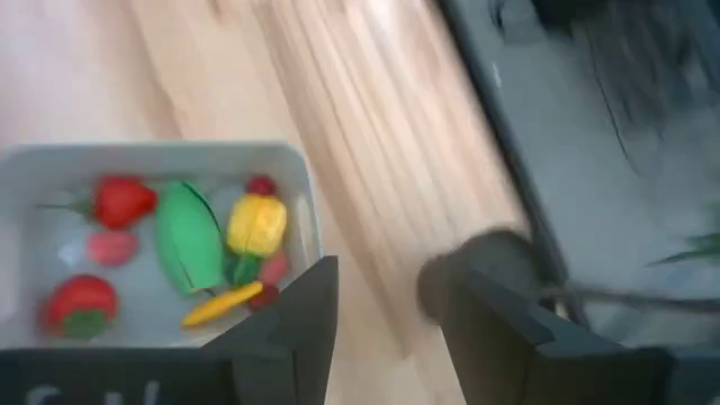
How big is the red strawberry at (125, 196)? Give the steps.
Actual size ≈ 3.8 cm
Opposite edges: (125, 177), (125, 226)
Apparent size = 226 − 177 = 49 px
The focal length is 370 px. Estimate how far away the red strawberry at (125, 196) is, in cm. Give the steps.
Distance = focal length × actual size ÷ apparent size = 370 × 3.8 ÷ 49 = 28.7 cm
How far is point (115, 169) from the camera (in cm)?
27.0
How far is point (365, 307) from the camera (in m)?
0.373
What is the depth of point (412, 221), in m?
0.421
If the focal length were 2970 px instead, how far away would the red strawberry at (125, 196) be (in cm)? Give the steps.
Distance = focal length × actual size ÷ apparent size = 2970 × 3.8 ÷ 49 = 230.3 cm
